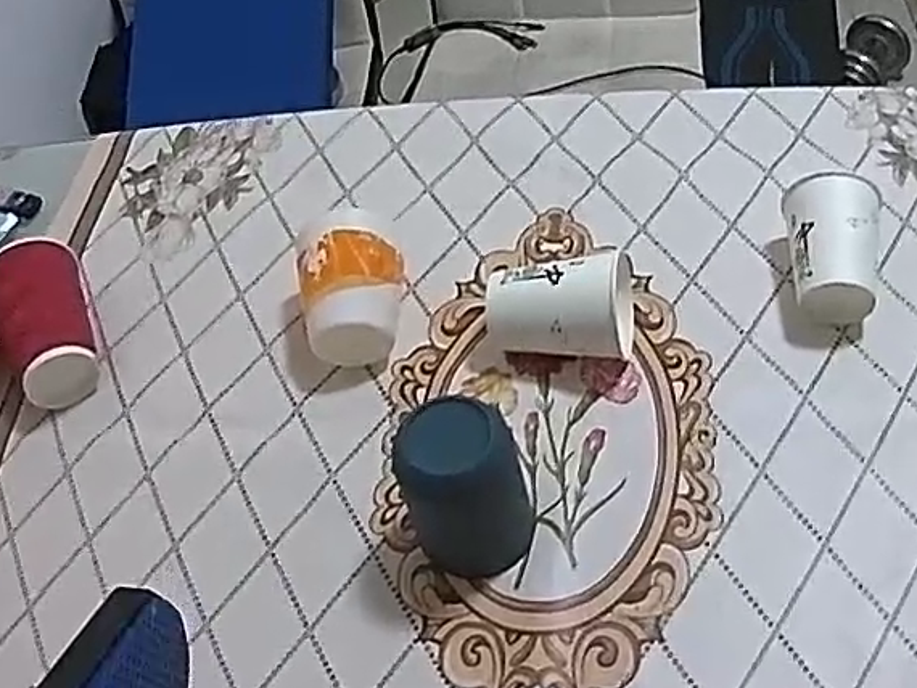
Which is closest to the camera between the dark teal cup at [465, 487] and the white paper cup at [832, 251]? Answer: dark teal cup
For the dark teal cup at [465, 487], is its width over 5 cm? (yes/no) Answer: yes
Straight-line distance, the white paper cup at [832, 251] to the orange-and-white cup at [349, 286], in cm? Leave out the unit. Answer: 32
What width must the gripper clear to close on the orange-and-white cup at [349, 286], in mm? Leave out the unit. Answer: 73
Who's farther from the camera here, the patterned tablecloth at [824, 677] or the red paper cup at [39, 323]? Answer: red paper cup
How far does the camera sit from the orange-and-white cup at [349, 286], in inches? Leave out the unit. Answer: 25
